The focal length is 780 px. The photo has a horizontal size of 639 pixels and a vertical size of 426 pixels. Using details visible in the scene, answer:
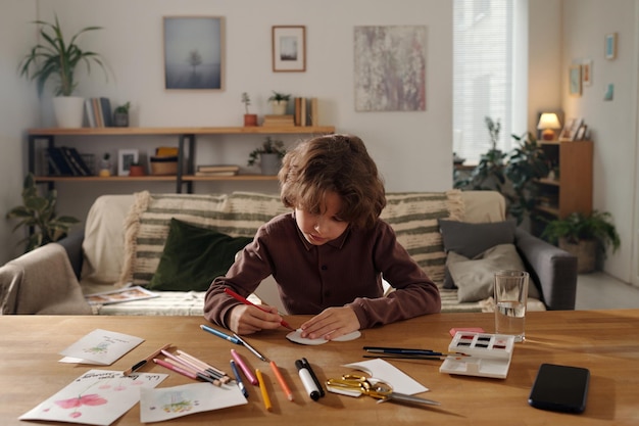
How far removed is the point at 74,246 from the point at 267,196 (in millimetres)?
941

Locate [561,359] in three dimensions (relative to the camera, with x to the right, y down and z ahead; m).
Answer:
(0.44, 0.26, 1.39)

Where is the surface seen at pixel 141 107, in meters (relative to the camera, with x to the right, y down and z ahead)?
(-1.18, -0.70, 5.16)

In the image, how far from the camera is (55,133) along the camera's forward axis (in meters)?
4.90

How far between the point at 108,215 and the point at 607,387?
293 centimetres

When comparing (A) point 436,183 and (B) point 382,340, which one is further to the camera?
(A) point 436,183

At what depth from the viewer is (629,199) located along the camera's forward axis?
17.8 feet

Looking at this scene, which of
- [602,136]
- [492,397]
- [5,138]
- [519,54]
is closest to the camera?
[492,397]

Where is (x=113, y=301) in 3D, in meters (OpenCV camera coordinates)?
(-0.87, 0.38, 3.29)

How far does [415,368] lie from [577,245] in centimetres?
484

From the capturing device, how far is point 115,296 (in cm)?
338

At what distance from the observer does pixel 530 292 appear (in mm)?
3219

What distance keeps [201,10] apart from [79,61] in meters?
0.88

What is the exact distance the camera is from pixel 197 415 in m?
1.13

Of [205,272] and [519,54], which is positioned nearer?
[205,272]

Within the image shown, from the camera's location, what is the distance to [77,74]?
5.13m

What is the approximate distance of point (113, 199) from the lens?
3826 millimetres

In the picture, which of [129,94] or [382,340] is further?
[129,94]

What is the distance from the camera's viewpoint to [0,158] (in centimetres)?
457

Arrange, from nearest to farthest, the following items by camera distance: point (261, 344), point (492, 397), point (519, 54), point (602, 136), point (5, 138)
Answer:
point (492, 397), point (261, 344), point (5, 138), point (602, 136), point (519, 54)

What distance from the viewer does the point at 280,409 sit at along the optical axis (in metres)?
1.15

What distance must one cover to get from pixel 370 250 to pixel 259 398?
78 cm

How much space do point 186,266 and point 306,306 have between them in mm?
1664
